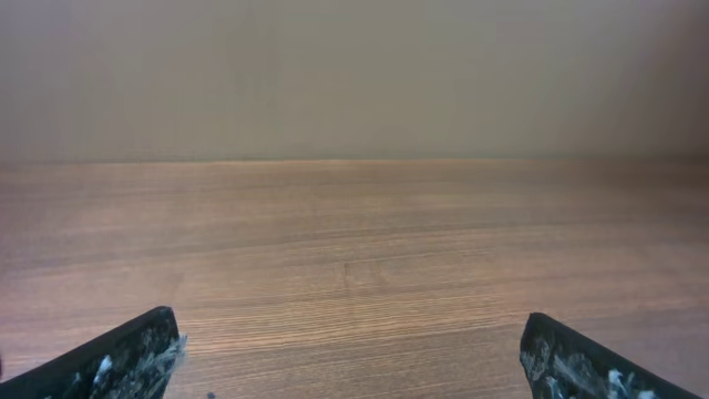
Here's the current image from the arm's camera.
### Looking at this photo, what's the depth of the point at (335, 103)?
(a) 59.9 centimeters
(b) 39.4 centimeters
a

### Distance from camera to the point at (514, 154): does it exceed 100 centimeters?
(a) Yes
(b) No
b

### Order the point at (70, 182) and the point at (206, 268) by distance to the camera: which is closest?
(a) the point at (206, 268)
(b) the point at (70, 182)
a

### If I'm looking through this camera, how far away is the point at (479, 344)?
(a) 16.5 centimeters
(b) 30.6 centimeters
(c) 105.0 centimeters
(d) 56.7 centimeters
b

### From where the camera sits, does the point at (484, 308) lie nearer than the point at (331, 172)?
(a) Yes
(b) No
a

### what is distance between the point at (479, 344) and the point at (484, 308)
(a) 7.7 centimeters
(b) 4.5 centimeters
b

